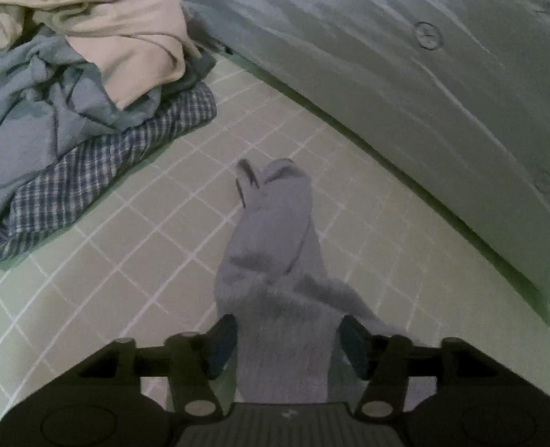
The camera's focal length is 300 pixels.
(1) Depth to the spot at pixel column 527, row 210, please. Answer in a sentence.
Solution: The spot at pixel column 527, row 210 is at a depth of 258mm.
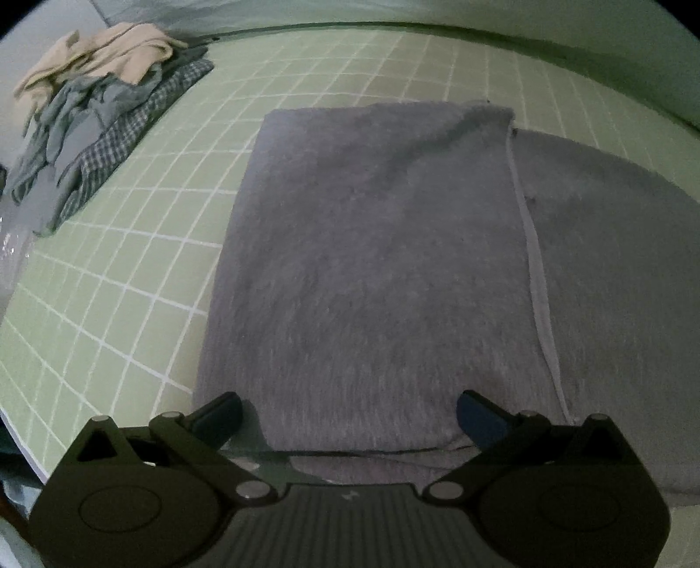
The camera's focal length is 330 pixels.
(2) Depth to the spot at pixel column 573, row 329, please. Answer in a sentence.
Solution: The spot at pixel column 573, row 329 is at a depth of 146mm.
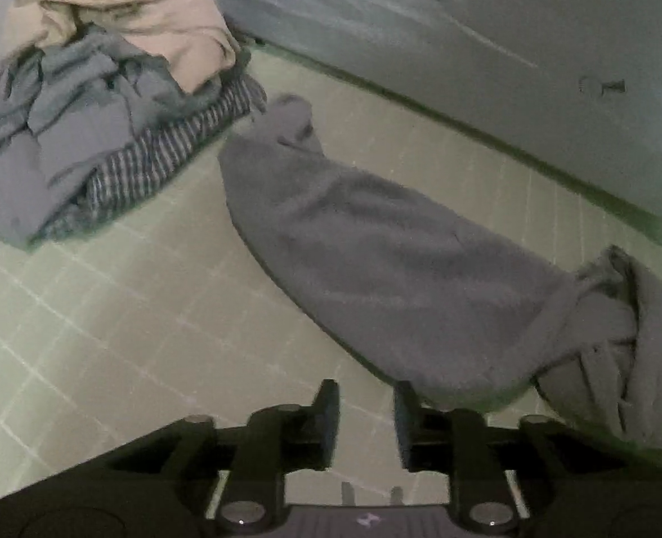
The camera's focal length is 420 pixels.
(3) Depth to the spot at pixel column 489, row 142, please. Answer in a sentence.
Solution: The spot at pixel column 489, row 142 is at a depth of 512mm.
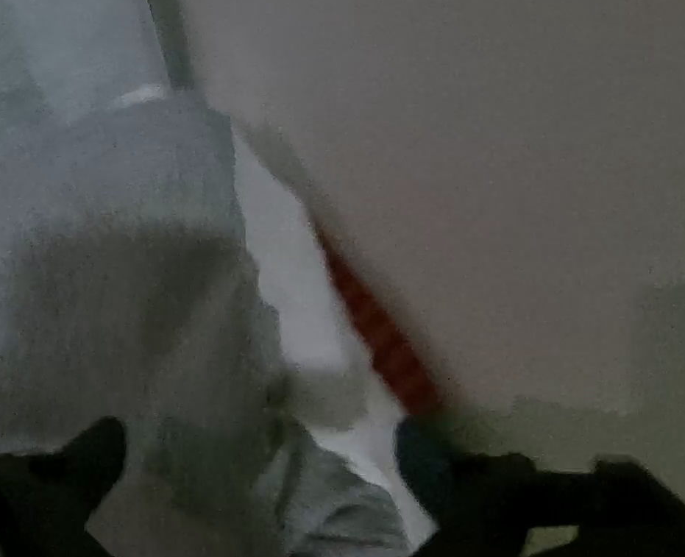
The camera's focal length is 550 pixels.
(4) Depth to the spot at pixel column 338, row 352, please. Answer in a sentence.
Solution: The spot at pixel column 338, row 352 is at a depth of 192mm.
